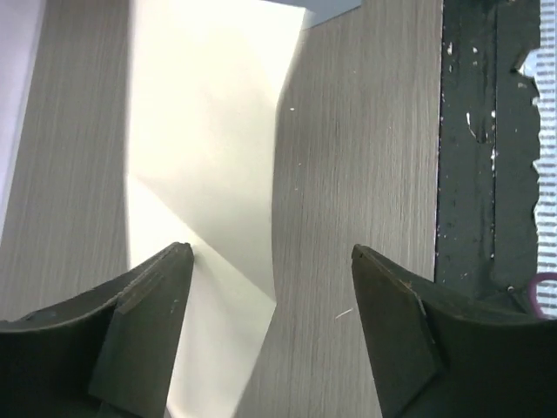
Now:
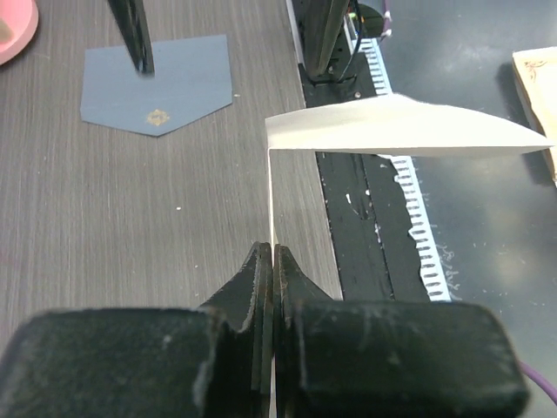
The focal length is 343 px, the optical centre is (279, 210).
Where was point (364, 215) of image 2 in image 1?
[482, 138]
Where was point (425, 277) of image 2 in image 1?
[538, 215]
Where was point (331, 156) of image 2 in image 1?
[459, 69]
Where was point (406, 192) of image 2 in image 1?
[544, 119]
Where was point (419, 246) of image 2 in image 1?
[541, 180]
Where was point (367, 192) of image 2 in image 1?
[493, 114]
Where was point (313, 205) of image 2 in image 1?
[426, 121]
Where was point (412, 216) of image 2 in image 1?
[542, 146]
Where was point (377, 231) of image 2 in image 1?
[493, 157]
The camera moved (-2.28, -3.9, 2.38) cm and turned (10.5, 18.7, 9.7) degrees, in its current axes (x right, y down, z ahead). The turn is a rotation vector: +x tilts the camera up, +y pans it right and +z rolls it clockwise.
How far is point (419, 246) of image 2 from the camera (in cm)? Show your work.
Same point in image 1: (541, 180)
Lens distortion: small
Corrected for the turn = (541, 180) rotated by (-10.5, -18.7, -9.7) degrees = (392, 215)
Disparity in y = 215 - 246 = -31 px
Pixels from centre = 215 - 210 = 5 px
Depth = (focal length · move down - pixels from centre · move ahead) / disparity = (343 · (-3.9) - 5 · 2.38) / (-31) = (-1337.7 - 11.9) / (-31) = -1349.6 / (-31) = 43.5 cm
